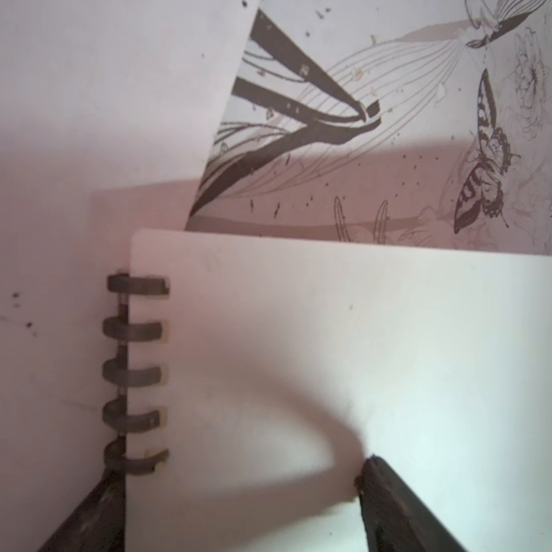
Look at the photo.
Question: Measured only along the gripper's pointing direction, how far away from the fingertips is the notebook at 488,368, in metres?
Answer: Approx. 0.020 metres.

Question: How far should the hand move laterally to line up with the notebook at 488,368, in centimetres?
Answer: Looks like 7.2 centimetres to the right.

